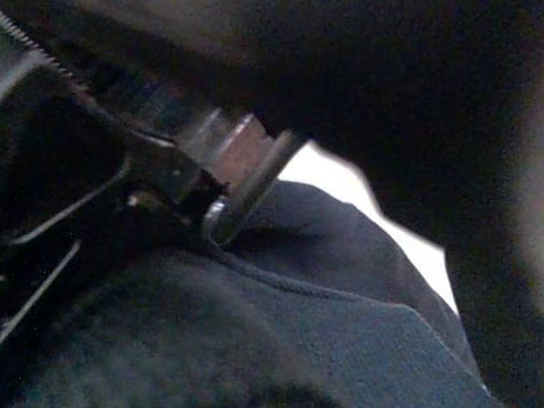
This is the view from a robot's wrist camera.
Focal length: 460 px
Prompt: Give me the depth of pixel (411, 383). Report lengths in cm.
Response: 8.0

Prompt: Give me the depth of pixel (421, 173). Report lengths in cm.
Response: 6.7

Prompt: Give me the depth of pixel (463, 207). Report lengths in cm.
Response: 6.9

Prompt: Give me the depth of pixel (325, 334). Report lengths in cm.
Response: 8.0

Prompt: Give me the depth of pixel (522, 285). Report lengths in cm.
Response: 7.4

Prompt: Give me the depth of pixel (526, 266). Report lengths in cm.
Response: 7.5

